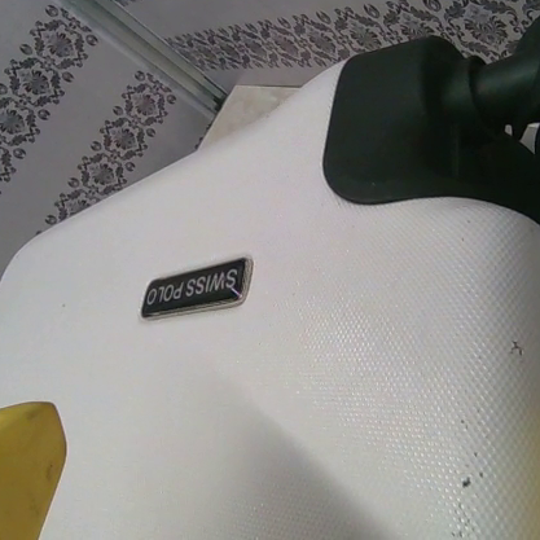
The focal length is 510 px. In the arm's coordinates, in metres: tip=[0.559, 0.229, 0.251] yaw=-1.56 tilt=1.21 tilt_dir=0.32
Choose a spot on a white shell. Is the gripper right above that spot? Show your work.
White shell: at (323, 385)
Where the gripper would land: (362, 444)
Gap right in the image ≈ -0.010 m
Gap up in the image ≈ 0.014 m
Image right, in the arm's axes = (cos(yaw), sin(yaw)) = (cos(-1.56), sin(-1.56)) = (0.011, -1.000)
Image up, in the arm's axes = (-sin(yaw), cos(yaw)) = (1.000, 0.011)
Move = gap right × image right + gap up × image up = -0.010 × (0.011, -1.000) + 0.014 × (1.000, 0.011) = (0.014, 0.010) m
Target = tip + move = (0.559, 0.229) + (0.014, 0.010) = (0.573, 0.239) m
Length of the move = √(0.014² + 0.010²) = 0.017 m
Lined up (within 0.02 m)? 0.017 < 0.02, so yes
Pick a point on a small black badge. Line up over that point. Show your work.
Small black badge: at (196, 288)
Where the gripper would land: (362, 444)
Gap right in the image ≈ -0.056 m
Gap up in the image ≈ 0.057 m
Image right, in the arm's axes = (cos(yaw), sin(yaw)) = (cos(-1.56), sin(-1.56)) = (0.011, -1.000)
Image up, in the arm's axes = (-sin(yaw), cos(yaw)) = (1.000, 0.011)
Move = gap right × image right + gap up × image up = -0.056 × (0.011, -1.000) + 0.057 × (1.000, 0.011) = (0.056, 0.057) m
Target = tip + move = (0.559, 0.229) + (0.056, 0.057) = (0.615, 0.286) m
Length of the move = √(0.056² + 0.057²) = 0.080 m
Lined up before the move (within 0.02 m)? 0.080 ≥ 0.02, so no
